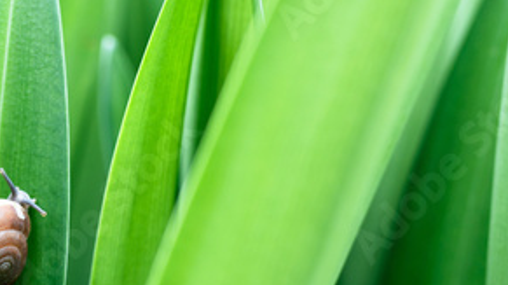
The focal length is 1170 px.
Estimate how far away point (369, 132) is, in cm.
14.8
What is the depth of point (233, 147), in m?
0.152
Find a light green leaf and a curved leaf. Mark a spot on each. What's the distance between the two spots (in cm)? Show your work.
Light green leaf: at (112, 91), depth ≈ 24.4 cm
Curved leaf: at (444, 280), depth ≈ 23.8 cm
Gap across the image ≈ 7.8 cm
Depth gap = 24.4 − 23.8 = 0.6 cm
Straight-line distance = √(gap across the image² + depth gap²) = √(7.8² + 0.6²) = 7.8 cm
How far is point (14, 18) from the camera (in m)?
0.211
